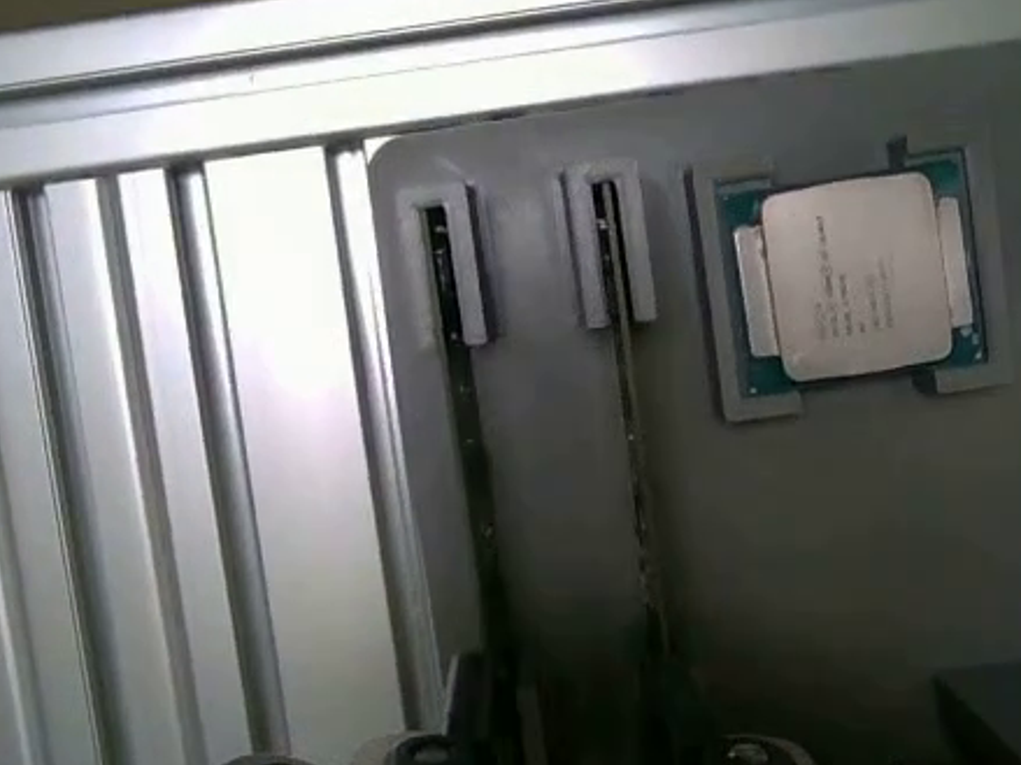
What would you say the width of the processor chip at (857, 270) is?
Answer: For the processor chip at (857, 270), the width is 3.8 cm.
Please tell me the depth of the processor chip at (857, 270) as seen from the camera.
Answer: In camera coordinates, the processor chip at (857, 270) has a depth of 19.8 cm.
